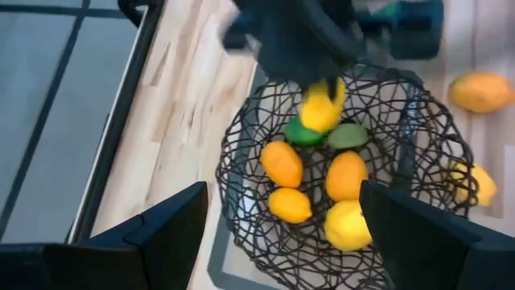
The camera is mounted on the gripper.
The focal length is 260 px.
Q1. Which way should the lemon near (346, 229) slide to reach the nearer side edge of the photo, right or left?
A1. right

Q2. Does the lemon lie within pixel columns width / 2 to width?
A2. yes

